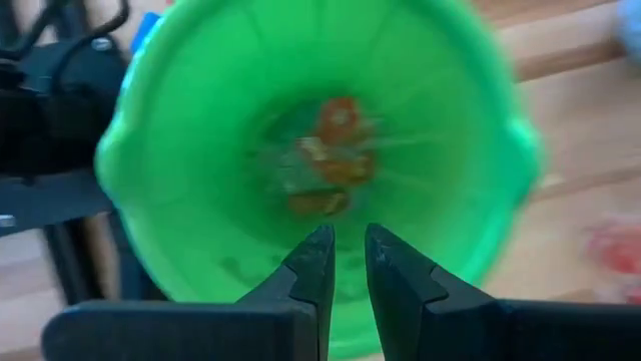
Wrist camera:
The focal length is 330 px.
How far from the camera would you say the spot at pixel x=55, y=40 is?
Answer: 238 millimetres.
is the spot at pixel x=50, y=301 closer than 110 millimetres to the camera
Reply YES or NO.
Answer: NO.
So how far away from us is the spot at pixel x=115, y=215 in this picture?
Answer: 247 millimetres.
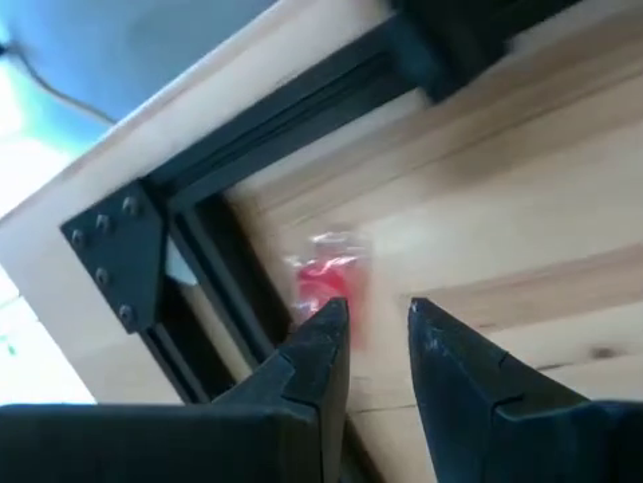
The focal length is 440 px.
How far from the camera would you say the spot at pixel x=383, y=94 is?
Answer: 126 millimetres.
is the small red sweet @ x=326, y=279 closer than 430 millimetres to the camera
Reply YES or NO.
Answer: YES.
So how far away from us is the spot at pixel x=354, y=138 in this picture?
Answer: 155 millimetres.
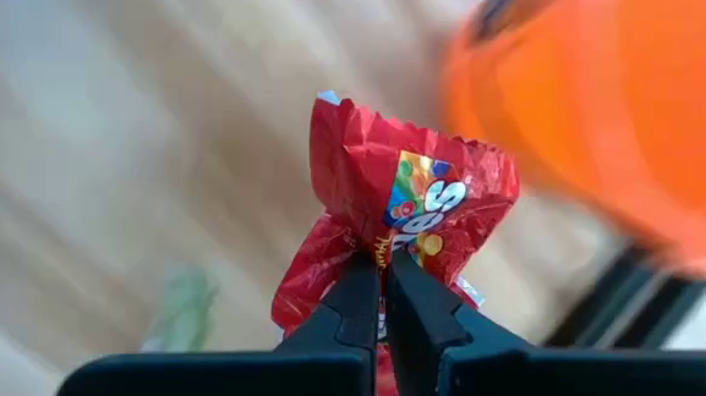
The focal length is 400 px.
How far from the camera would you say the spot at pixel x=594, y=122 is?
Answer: 116 millimetres.
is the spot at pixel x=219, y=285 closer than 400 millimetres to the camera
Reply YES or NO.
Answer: YES.
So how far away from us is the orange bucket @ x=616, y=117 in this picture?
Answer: 115 millimetres.
